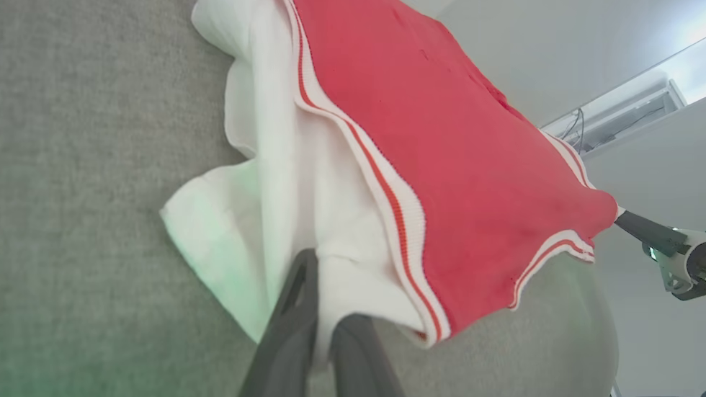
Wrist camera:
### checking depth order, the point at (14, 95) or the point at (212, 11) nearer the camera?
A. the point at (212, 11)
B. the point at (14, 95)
B.

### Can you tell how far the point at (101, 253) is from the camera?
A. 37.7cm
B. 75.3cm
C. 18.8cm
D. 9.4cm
D.

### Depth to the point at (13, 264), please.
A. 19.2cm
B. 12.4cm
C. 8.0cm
C.

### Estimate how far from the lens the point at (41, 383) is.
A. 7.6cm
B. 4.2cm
A.

